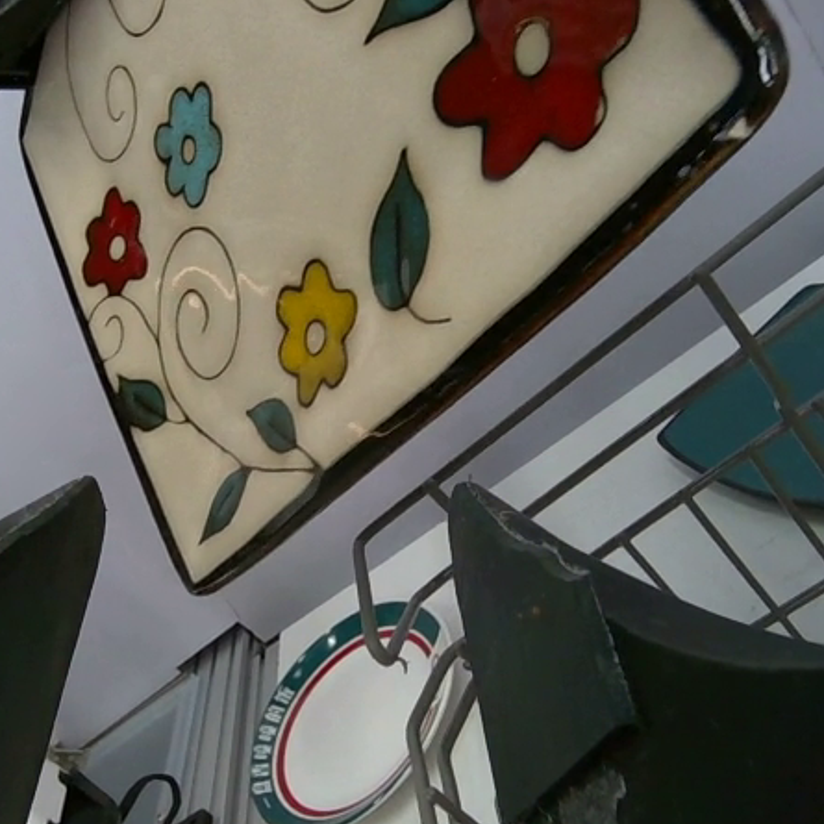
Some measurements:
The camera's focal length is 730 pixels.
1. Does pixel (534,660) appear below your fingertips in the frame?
yes
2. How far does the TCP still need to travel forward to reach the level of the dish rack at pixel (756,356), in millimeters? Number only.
93
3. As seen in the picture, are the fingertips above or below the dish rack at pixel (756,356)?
below
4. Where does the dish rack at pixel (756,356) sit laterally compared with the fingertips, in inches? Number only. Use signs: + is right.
6.4
